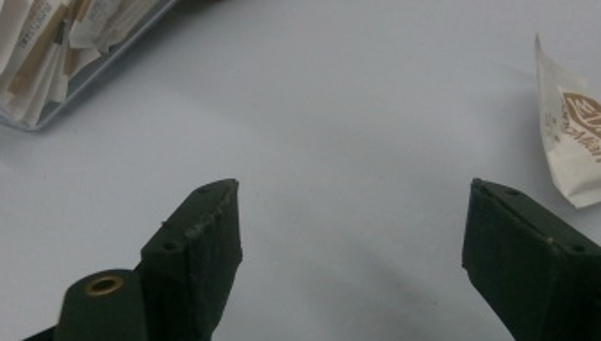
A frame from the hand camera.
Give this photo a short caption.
Gripper near paper packets
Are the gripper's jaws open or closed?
The jaws are open, with nothing between them.
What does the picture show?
A gripper's two dark jaws are over a pale surface, with a white and brown paper packet at the right and a clear container of similar packets at the top left.
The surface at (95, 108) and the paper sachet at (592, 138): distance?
~21.0cm.
